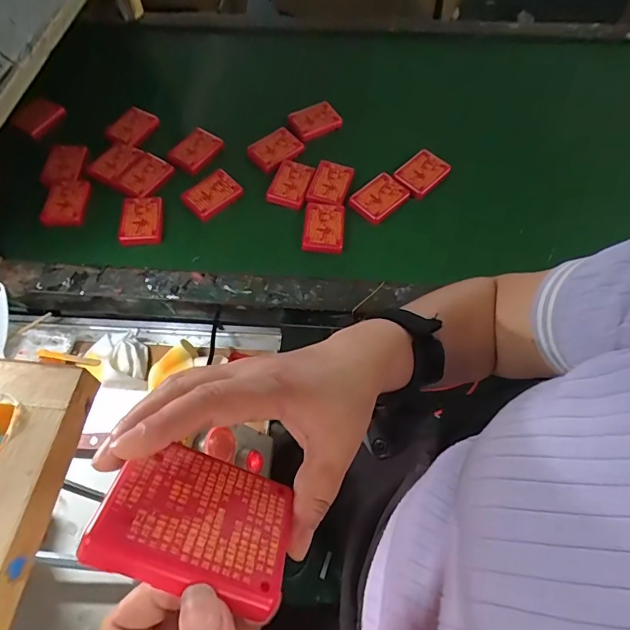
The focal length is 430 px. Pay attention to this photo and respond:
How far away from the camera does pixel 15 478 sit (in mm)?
211

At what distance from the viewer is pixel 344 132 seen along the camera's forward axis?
734mm

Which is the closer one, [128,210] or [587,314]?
[587,314]

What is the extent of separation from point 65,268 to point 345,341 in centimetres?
48.4

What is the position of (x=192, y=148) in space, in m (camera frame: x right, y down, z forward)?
(-0.195, -0.264, 0.679)

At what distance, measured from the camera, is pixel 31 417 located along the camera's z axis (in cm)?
22.6

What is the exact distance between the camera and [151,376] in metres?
0.584

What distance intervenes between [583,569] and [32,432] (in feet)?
0.863

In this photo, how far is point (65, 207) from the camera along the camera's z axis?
0.620 meters

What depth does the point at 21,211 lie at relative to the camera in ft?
2.261

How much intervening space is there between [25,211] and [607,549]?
826 millimetres

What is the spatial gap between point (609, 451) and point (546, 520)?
0.040 metres

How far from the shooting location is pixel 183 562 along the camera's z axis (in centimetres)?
16.2

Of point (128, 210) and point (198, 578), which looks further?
point (128, 210)

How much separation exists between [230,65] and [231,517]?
87.5 centimetres

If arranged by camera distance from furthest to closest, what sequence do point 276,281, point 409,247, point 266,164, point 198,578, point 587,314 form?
1. point 409,247
2. point 266,164
3. point 276,281
4. point 587,314
5. point 198,578

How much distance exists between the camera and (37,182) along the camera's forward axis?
0.678 m

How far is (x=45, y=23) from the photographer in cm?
62.5

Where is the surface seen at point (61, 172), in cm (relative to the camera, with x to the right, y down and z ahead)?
(-39.1, -22.0, 66.0)

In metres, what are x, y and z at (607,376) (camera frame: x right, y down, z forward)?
(0.140, 0.030, 0.204)

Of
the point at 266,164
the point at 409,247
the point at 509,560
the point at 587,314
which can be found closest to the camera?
the point at 509,560

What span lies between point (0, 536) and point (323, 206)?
0.519 m

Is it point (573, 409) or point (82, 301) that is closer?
point (573, 409)
